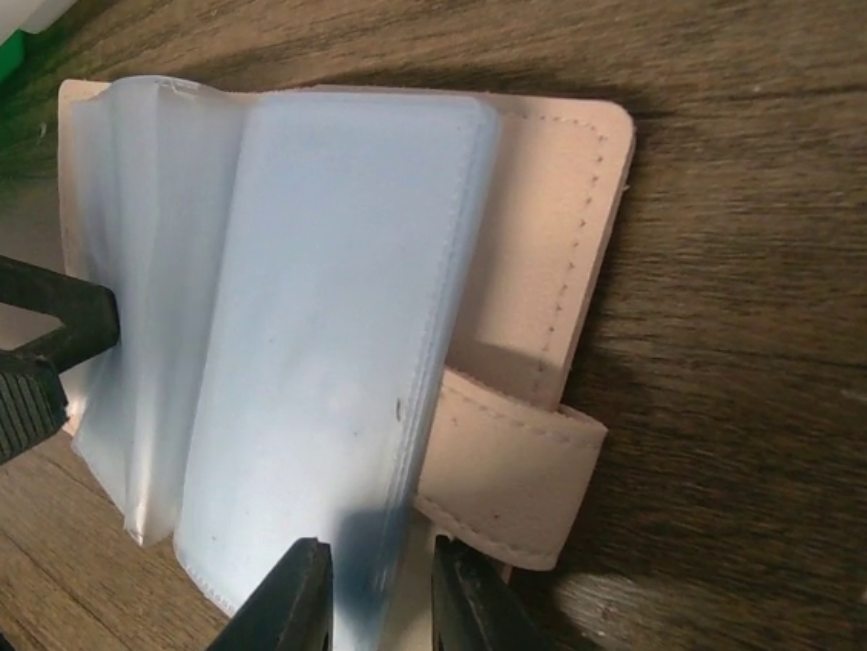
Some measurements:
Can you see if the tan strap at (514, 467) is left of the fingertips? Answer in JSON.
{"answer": false}
